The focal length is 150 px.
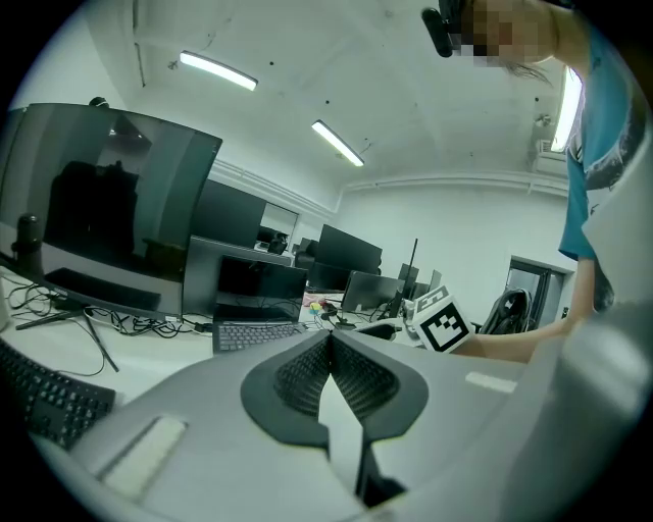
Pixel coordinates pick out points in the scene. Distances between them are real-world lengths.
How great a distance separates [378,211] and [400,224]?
0.62 metres

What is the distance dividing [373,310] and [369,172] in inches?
134.19

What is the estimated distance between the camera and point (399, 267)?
103.15 inches

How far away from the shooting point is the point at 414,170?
8.924ft

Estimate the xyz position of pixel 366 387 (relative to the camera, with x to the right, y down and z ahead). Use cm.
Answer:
(2.1, 7.1, 6.8)

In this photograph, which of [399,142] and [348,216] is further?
[348,216]

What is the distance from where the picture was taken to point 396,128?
1970mm

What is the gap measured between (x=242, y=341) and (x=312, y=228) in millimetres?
3671

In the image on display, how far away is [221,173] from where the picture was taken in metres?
2.27

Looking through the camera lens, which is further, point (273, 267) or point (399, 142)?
point (399, 142)

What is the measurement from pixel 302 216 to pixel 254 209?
320.4 cm

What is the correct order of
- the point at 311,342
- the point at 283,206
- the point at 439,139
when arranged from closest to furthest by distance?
the point at 311,342, the point at 439,139, the point at 283,206

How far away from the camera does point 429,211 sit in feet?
7.99

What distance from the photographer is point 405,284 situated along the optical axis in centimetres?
56.3

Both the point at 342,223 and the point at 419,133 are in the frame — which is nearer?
the point at 419,133

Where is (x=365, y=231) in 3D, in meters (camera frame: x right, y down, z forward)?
(0.799, -0.560, 3.249)

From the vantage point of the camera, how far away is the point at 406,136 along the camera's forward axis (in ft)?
6.65

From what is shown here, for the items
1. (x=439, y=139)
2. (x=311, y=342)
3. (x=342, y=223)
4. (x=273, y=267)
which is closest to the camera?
(x=311, y=342)

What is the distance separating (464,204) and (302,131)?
322.4 centimetres

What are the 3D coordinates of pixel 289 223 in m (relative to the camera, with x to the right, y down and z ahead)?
(-0.963, -0.831, 3.639)

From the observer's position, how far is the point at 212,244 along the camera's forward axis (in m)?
0.39

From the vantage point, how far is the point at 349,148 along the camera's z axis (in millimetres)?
2217

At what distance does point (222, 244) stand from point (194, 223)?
20.2cm
